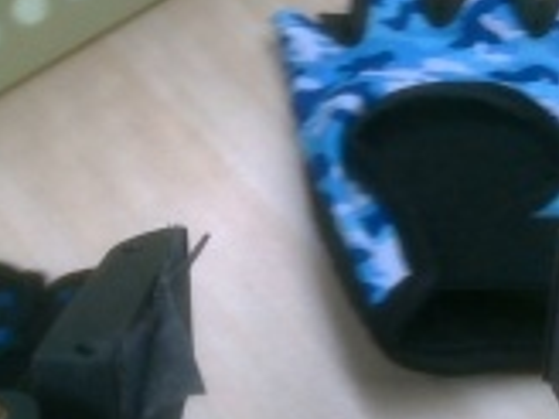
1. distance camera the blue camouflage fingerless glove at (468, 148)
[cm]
Approximately 17.8 centimetres.
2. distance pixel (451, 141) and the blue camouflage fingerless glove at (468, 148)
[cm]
0.4 centimetres
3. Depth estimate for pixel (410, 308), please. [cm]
Maybe 14.2 centimetres.
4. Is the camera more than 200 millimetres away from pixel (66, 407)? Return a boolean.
false
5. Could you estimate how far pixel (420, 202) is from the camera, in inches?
Estimated at 6.4 inches.
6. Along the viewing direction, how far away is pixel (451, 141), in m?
Somewhere near 0.178 metres.
